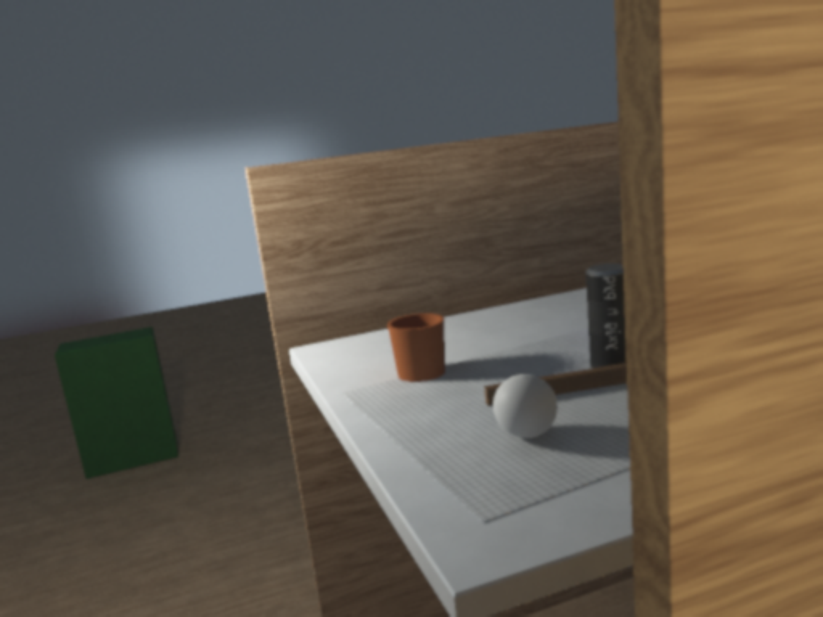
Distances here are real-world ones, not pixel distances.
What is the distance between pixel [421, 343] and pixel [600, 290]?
9 inches.
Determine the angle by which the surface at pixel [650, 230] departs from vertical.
0°.
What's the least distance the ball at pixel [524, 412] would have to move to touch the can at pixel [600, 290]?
6 inches.
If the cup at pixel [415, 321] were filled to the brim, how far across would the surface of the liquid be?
3 inches.
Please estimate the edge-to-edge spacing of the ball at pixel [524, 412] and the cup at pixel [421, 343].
7 inches.
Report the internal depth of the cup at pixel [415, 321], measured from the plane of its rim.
3 inches.
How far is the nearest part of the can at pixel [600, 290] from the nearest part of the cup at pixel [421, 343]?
7 inches.
